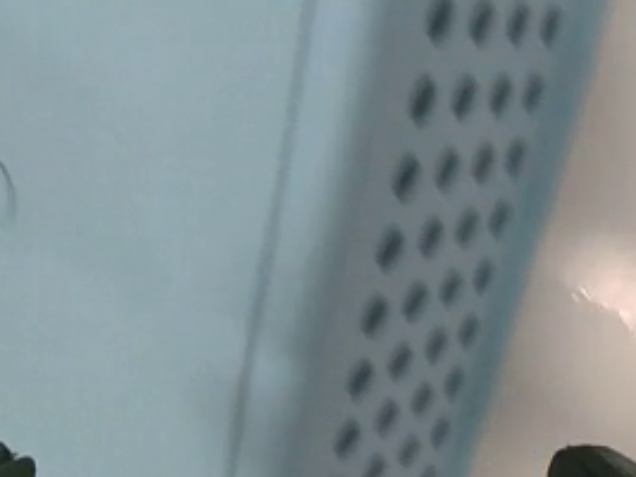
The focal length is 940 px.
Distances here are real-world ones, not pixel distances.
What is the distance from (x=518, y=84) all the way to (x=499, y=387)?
82 mm

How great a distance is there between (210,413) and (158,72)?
0.069 meters

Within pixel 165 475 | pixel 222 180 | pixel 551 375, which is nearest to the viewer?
pixel 222 180

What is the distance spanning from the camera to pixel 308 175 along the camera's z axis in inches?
6.71

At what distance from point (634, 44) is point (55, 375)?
0.153 m

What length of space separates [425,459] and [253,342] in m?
0.076

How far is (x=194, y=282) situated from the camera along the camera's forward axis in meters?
0.188

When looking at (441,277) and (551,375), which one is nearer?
(441,277)

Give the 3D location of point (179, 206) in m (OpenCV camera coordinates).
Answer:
(-0.027, -0.006, 0.187)

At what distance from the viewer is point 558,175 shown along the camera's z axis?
0.747 ft

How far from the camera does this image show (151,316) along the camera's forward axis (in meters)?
0.197

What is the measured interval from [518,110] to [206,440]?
99 millimetres

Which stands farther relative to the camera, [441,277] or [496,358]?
[496,358]

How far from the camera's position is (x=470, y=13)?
7.08 inches

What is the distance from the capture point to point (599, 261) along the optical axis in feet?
0.740

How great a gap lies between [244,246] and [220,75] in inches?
1.25

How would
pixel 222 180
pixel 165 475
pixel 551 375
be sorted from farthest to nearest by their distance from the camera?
pixel 551 375, pixel 165 475, pixel 222 180

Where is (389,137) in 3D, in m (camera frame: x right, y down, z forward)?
(0.013, -0.018, 0.173)

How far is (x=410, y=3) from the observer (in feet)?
0.539

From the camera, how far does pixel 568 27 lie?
0.214 meters

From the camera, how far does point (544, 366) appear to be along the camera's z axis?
0.779 feet

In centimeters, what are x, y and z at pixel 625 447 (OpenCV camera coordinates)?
(7.6, 5.2, 22.8)

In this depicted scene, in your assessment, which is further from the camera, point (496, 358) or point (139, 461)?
point (496, 358)
